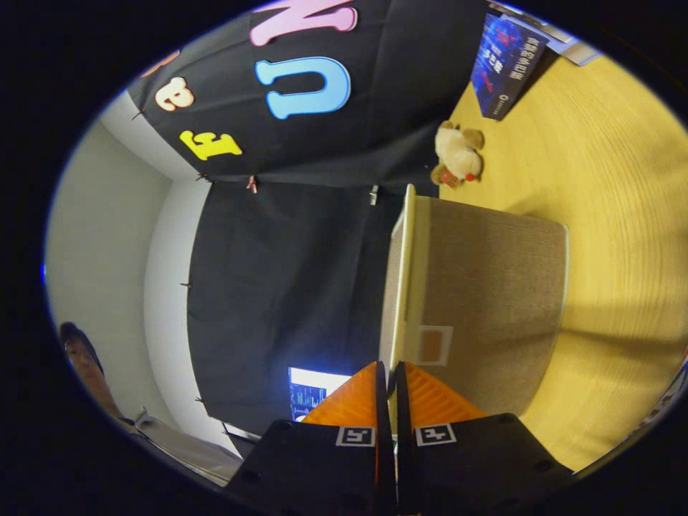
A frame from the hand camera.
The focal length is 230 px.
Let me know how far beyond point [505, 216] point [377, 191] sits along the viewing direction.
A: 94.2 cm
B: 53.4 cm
A
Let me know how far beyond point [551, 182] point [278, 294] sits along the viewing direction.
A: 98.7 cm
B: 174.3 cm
A
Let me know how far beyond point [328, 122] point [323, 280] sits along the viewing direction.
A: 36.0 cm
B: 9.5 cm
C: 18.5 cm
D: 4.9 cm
A
